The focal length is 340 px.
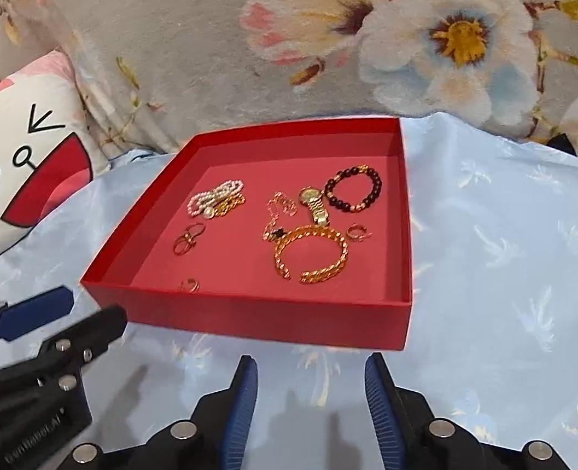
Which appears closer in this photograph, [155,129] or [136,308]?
[136,308]

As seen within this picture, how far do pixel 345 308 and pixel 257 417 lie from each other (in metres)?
0.081

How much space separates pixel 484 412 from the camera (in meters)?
0.147

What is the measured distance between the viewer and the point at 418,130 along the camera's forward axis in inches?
15.21

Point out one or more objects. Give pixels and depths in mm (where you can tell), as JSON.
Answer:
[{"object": "dark bead bracelet", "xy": [354, 189]}, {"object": "shallow red box", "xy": [265, 316], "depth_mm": 195}, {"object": "cat-face pillow", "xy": [12, 170]}, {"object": "gold cuff bangle", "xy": [312, 254]}]

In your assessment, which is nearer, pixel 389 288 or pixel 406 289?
pixel 406 289

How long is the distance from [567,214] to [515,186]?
0.201 feet

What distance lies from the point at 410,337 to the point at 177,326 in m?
0.163

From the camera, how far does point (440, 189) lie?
0.299 metres

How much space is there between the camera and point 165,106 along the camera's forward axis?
0.497m

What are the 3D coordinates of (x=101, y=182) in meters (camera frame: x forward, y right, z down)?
(0.459, -0.286, -0.088)

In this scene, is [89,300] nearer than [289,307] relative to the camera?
No

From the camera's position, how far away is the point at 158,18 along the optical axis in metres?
0.386

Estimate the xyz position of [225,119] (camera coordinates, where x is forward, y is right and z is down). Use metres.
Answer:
(0.500, -0.100, -0.182)

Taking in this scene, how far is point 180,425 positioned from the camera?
0.073m

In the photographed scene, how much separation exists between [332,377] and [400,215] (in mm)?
159

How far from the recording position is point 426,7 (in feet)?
0.961

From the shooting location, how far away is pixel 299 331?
0.651 feet
